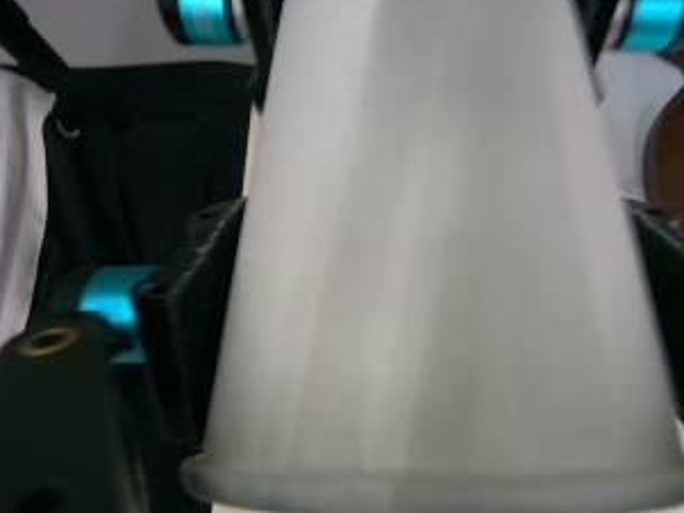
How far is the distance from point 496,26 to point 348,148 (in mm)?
36

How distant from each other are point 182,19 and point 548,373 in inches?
3.90

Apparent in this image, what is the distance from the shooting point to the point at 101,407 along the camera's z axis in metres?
0.060

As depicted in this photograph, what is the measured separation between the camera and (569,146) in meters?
0.077

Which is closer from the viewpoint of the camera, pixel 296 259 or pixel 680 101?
pixel 296 259

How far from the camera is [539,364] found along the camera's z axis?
0.062 m

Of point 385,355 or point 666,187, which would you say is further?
point 666,187

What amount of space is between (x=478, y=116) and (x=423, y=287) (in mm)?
30

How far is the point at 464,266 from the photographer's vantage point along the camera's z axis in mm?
66

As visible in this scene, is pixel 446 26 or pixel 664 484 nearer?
pixel 664 484

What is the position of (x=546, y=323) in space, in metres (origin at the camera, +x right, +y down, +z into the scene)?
(0.027, 0.009, 0.064)

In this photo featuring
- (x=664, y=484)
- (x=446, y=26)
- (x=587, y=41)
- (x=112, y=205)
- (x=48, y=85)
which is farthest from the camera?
(x=48, y=85)

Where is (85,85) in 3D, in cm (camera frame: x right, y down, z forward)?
(-23.3, -15.7, 47.1)

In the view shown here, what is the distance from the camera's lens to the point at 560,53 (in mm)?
84

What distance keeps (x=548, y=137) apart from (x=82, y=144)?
389mm

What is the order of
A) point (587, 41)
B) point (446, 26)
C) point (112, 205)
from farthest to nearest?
point (112, 205) → point (587, 41) → point (446, 26)

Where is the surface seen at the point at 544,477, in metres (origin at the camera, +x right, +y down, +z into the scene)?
(0.025, 0.027, 0.058)

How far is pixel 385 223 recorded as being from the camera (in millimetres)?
70

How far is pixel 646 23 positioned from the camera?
9.2 cm

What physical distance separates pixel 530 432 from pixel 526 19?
7.0 centimetres

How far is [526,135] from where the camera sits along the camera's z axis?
76 mm

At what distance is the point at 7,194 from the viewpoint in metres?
0.347
